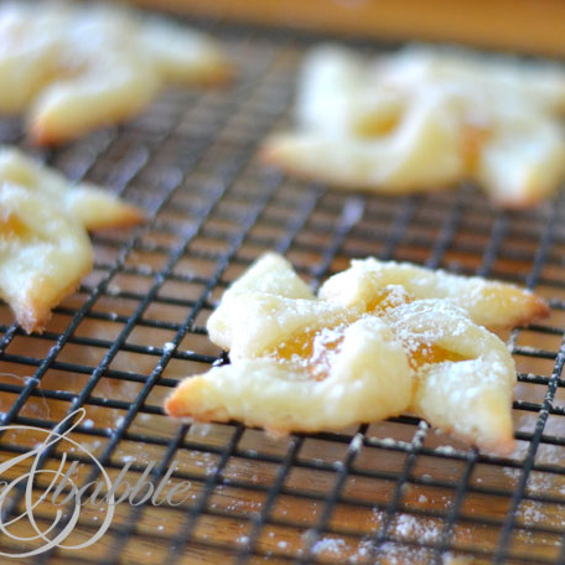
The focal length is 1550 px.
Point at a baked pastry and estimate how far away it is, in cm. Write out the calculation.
Location: (363, 350)
Edge pixels: (177, 387), (545, 312)
Span in the image = √((545 - 177)² + (387 - 312)²) = 376 px
True span ≈ 7.0 cm
Distance from the camera = focal length · true span / span in the image = 1550 · 7.0 / 376 = 28.9 cm
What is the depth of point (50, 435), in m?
0.287
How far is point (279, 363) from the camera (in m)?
0.286
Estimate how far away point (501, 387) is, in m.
0.285
